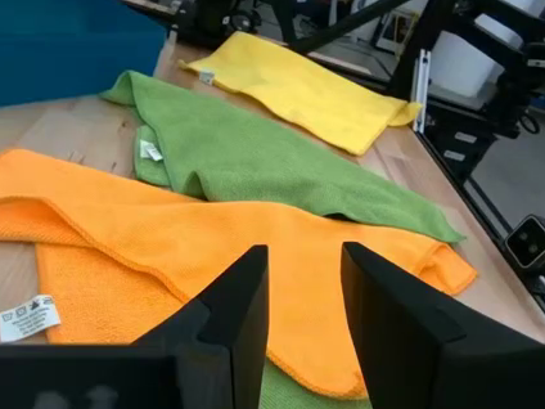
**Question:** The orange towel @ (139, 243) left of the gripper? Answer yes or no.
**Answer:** yes

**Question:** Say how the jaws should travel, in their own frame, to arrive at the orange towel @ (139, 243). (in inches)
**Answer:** 3.8 left, then 3.0 down, then 6.1 forward

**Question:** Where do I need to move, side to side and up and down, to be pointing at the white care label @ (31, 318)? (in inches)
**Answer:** 5.5 left, then 3.6 down

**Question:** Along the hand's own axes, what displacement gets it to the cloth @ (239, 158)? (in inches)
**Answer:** 1.5 left, then 2.5 down, then 12.8 forward

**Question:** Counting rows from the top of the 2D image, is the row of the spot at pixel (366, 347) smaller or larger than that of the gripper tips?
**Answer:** larger

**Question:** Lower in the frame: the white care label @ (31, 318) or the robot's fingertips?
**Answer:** the white care label @ (31, 318)

